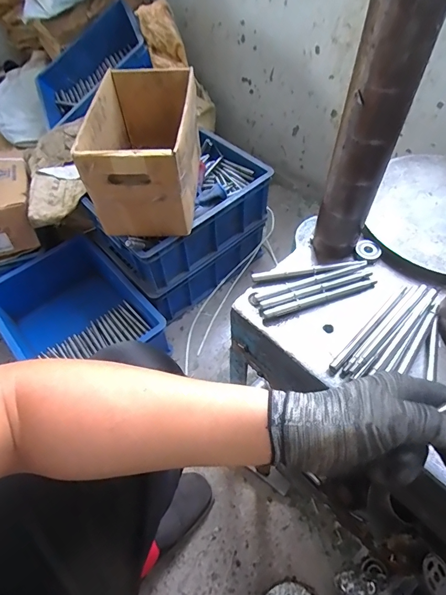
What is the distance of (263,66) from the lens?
3.759 feet

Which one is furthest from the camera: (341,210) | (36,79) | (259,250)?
(36,79)

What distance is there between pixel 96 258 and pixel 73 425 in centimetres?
74.9

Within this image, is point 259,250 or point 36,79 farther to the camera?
point 36,79

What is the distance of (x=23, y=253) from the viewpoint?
37.14 inches

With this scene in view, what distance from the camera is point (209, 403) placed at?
1.024 feet

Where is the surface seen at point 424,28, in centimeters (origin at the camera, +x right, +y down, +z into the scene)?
(16.7, -22.3, 30.7)

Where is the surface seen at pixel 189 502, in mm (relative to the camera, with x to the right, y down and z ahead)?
(-66, 402, 725)

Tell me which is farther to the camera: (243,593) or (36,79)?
(36,79)

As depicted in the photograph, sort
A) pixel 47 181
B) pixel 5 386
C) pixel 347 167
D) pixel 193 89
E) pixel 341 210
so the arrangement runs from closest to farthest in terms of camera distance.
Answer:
pixel 5 386
pixel 347 167
pixel 341 210
pixel 193 89
pixel 47 181

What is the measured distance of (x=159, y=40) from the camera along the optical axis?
103.8 cm

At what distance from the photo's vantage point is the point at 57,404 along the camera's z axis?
30.4 centimetres

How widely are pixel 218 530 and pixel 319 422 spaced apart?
578 millimetres

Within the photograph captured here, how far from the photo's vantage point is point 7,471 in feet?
1.033

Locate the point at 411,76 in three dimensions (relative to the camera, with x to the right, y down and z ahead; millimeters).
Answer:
(175, -205, 344)

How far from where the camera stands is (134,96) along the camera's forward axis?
0.836 meters

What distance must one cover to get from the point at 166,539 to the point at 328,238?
605 mm

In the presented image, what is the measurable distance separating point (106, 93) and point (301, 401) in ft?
2.519

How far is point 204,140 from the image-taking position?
38.82 inches

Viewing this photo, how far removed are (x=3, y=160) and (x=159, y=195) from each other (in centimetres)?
65.4

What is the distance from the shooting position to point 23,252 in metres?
0.943

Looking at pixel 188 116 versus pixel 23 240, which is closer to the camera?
pixel 188 116

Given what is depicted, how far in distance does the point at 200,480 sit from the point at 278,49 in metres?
1.154
